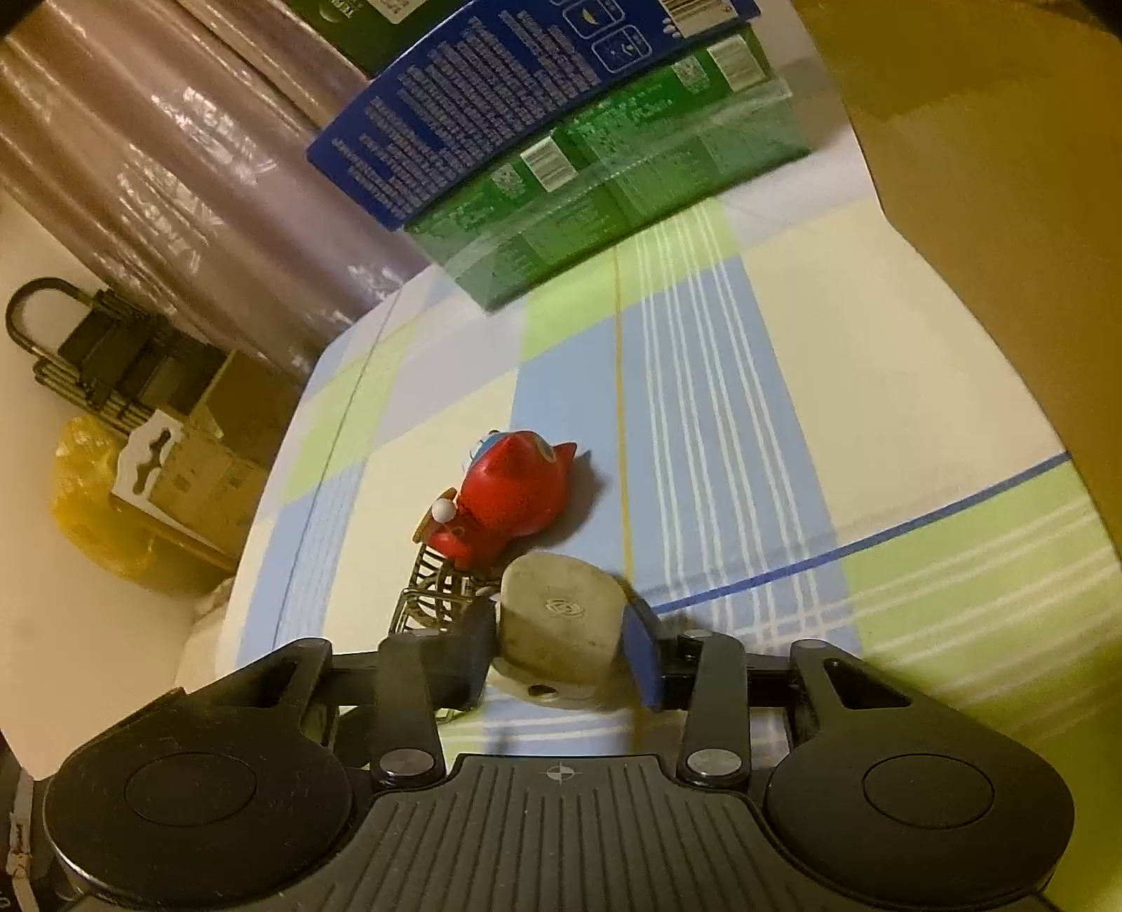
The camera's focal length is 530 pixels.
Query: Which object, the cardboard box seen at (672, 137) or the red toy, has the smaller real-world dimensions?
[A] the cardboard box [B] the red toy
Result: B
Query: Vertically in the image, from the cardboard box seen at (672, 137) to the red toy: up or down?
[A] down [B] up
Result: A
